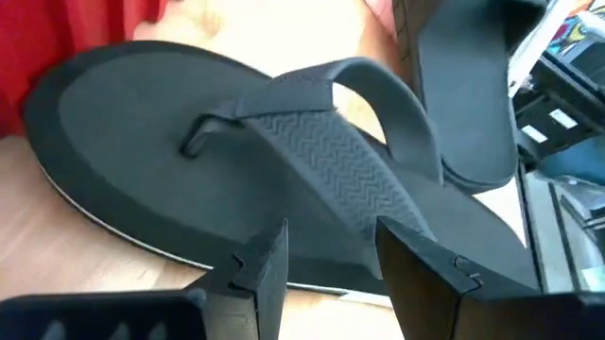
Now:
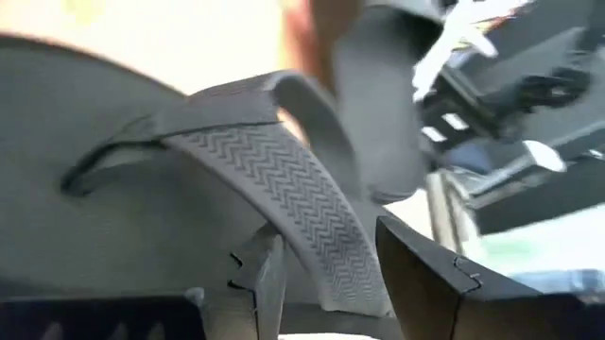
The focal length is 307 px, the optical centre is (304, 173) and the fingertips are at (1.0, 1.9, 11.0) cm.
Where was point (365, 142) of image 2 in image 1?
[448, 129]
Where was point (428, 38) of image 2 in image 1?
[524, 24]
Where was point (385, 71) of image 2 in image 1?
[473, 59]
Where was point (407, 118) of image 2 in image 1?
[498, 108]
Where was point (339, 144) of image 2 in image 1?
[414, 129]
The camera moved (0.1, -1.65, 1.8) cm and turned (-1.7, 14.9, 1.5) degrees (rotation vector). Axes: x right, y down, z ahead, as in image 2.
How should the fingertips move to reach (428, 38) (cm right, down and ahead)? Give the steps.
Match in image 1: (524, 24)
Lens distortion: small
Without the rotation = (524, 24) rotated by (1.7, -14.9, -1.5) degrees = (419, 29)
Shift in x = 419 - 428 = -9 px, too small to triangulate
Depth by eye ~ 24.1 cm
Right of the camera = (x - centre x) * depth / focal length = (428 - 304) * 24.1 / 307 = 9.7 cm
Down from the camera = (y - centre y) * depth / focal length = (38 - 173) * 24.1 / 307 = -10.6 cm
From the fingertips = (right, down, depth) - fingertips = (9.7, -10.6, 24.1) - (1.0, 1.9, 11.0) = (8.7, -12.5, 13.1) cm
If I closed now, would that point be between the fingertips? no
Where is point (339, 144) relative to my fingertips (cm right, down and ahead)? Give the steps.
Match in image 1: (414, 129)
Lens distortion: small
Without the rotation = (414, 129) rotated by (1.7, -14.9, -1.5) degrees = (329, 121)
Shift in y = 121 - 144 = -23 px
Pixels from centre = 121 - 173 = -52 px
Depth = (focal length * move down - pixels from centre * move ahead) / shift = (307 * (-1.65) - (-52) * 1.8) / (-23) = (-506.55 - (-93.6)) / (-23) = -412.95 / (-23) = 18.0 cm
Right of the camera = (x - centre x) * depth / focal length = (339 - 304) * 18.0 / 307 = 2.1 cm
Down from the camera = (y - centre y) * depth / focal length = (144 - 173) * 18.0 / 307 = -1.7 cm
From the fingertips = (right, down, depth) - fingertips = (2.1, -1.7, 18.0) - (1.0, 1.9, 11.0) = (1.1, -3.6, 7.0) cm
If I closed now, would that point be between the fingertips? no
